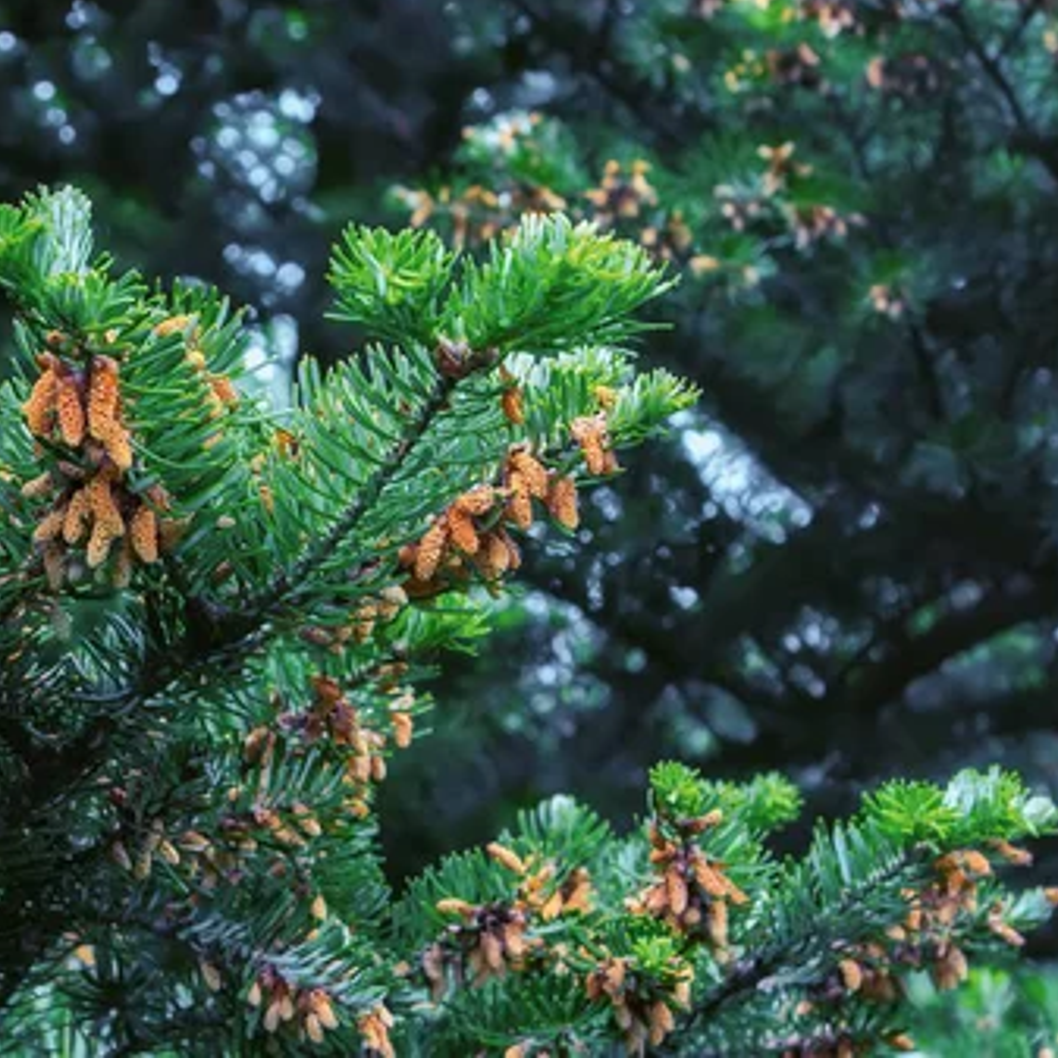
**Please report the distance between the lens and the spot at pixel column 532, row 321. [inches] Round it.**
around 25 inches

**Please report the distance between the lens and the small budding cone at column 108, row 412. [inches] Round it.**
around 25 inches

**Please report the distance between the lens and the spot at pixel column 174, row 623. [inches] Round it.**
around 28 inches

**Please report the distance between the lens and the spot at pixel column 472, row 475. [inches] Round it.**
around 27 inches

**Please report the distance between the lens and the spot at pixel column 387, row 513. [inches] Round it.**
around 27 inches

